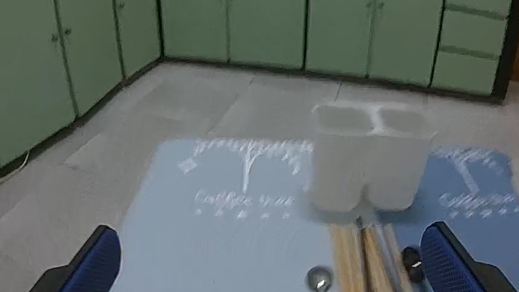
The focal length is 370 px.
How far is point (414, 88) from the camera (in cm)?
202.3
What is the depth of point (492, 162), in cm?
56.8
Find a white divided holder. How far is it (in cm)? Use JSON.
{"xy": [329, 181], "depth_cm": 45.8}
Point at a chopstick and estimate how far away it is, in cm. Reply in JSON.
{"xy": [383, 291], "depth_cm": 36.1}
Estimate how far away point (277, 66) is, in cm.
220.7
